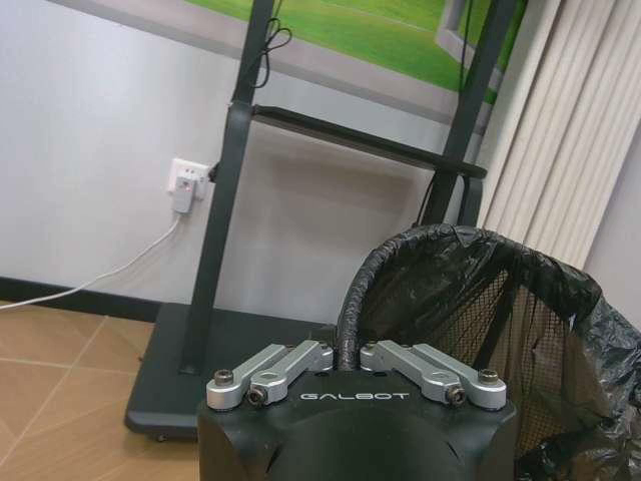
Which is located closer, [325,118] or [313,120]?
[313,120]

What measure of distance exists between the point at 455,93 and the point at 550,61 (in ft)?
0.725

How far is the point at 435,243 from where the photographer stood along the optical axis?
24.6cm

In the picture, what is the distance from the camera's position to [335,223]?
1067 mm

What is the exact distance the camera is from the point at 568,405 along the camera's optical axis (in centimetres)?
24.5

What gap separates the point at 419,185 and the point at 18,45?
0.977 metres

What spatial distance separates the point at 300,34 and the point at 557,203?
767 millimetres

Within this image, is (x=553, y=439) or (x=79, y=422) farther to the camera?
(x=79, y=422)

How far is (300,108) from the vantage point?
970 mm

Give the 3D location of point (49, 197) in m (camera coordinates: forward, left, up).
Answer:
(0.916, 0.639, 0.115)

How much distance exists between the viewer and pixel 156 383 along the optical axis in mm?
680

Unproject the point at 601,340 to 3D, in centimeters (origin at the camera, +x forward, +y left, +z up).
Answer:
(24.2, -17.2, -5.7)

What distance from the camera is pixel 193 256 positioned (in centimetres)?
101.5

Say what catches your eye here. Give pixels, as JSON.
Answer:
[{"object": "bag-lined mesh bin", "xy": [501, 342]}]

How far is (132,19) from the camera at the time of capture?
851mm

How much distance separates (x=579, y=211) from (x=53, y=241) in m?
1.325

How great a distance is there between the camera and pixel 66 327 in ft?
3.006

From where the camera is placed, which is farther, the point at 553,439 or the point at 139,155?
the point at 139,155
